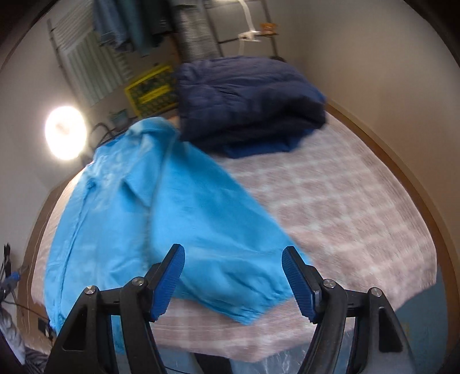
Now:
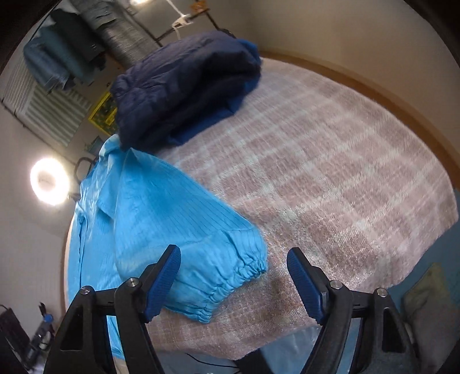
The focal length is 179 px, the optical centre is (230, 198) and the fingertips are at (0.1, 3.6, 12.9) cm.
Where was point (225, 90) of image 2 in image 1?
[293, 128]
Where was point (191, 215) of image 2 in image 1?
[244, 228]
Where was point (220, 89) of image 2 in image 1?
[288, 125]
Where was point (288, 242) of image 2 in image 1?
[324, 270]
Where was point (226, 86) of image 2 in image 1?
[295, 125]
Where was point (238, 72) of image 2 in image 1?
[309, 119]
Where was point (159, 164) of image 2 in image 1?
[215, 170]
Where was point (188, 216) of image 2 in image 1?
[241, 227]
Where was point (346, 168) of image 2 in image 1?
[370, 227]
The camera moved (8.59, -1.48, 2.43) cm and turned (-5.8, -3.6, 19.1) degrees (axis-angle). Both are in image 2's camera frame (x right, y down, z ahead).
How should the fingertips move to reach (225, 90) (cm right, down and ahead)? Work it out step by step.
In image 1: (293, 128)
Lens distortion: significant, but it mostly cancels in the depth
Without the rotation = (293, 128) rotated by (5.8, 3.6, -19.1) degrees = (278, 84)
Shift in x = 278 - 225 = 53 px
Pixels from centre = 278 - 230 = 48 px
Depth = (focal length * move right - pixels from centre * move ahead) / shift = (179 * 8.59 - 48 * 2.43) / 53 = (1537.61 - 116.64) / 53 = 1420.97 / 53 = 26.8 cm
Right of the camera: about -0.8 cm
Down from the camera: about -18.8 cm
From the fingertips = (right, down, depth) - fingertips = (-0.8, -18.8, 26.8) - (0.1, 3.6, 12.9) = (-0.9, -22.4, 13.9) cm
Between the fingers? no
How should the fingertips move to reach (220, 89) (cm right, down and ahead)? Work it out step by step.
In image 1: (288, 125)
Lens distortion: too large to triangulate
Depth by eye: about 25.3 cm
Right of the camera: about -1.7 cm
Down from the camera: about -17.9 cm
From the fingertips = (right, down, depth) - fingertips = (-1.7, -17.9, 25.3) - (0.1, 3.6, 12.9) = (-1.8, -21.5, 12.4) cm
Between the fingers? no
